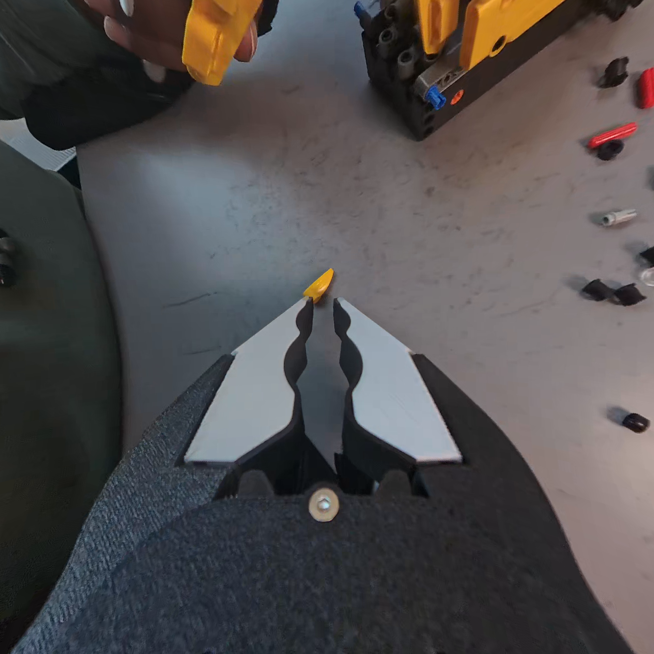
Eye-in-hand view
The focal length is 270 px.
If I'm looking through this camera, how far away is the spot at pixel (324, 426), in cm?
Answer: ~16.0cm.
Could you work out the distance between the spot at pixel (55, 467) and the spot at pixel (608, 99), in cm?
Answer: ~36.2cm.
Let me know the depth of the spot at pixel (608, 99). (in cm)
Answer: ~12.7cm.
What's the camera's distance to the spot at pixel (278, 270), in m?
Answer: ~0.175m.
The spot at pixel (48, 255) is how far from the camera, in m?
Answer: ~0.190m.
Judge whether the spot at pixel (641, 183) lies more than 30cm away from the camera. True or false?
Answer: False.
